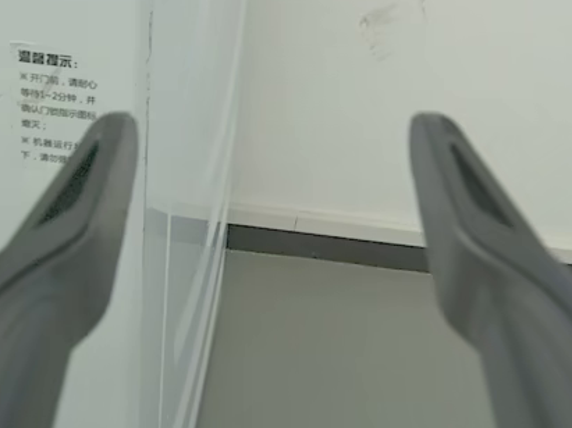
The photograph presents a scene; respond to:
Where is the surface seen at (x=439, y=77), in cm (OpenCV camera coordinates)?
(20.2, -18.0, 89.0)

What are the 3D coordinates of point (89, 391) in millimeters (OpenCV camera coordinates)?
(-93, 83, 340)

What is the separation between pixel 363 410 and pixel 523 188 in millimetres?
378

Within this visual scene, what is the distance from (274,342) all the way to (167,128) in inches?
24.19

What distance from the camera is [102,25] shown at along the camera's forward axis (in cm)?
24.0

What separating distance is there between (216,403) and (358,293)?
27.0 centimetres

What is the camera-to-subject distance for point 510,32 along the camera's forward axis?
85.2 centimetres

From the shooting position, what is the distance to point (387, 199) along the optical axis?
38.96 inches

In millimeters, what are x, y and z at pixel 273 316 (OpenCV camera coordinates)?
(-17, 131, 935)

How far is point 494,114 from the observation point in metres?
0.909

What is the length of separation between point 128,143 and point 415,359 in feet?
2.709

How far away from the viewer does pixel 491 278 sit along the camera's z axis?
0.281 ft

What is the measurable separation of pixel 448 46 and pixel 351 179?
0.232 m

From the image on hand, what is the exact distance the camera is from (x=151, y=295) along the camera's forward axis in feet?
1.082

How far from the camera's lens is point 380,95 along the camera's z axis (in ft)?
2.984

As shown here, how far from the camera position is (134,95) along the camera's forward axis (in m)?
0.256

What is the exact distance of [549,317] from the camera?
0.079 m
